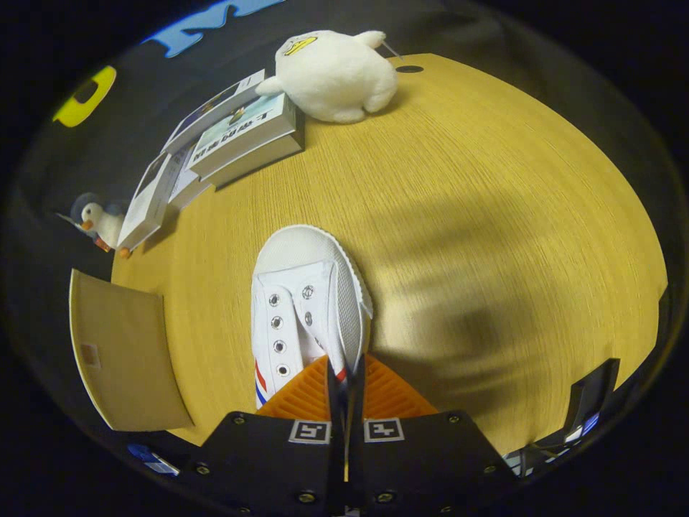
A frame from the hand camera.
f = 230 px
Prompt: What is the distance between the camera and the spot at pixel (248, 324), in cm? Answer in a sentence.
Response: The camera sees the spot at pixel (248, 324) at a depth of 22.7 cm.

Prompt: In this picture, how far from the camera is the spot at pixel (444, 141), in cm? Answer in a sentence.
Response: Seen from the camera, the spot at pixel (444, 141) lies at a depth of 21.0 cm.

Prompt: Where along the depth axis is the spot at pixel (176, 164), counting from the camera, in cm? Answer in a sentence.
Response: From where the picture was taken, the spot at pixel (176, 164) is about 36.6 cm away.

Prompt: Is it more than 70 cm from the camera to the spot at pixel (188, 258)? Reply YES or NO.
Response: NO

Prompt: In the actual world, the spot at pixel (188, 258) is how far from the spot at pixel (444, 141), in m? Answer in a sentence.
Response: Measured in 3D, the distance from the spot at pixel (188, 258) to the spot at pixel (444, 141) is 0.383 m.

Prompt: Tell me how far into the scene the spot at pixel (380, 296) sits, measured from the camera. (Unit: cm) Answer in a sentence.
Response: The spot at pixel (380, 296) has a depth from the camera of 18.6 cm.

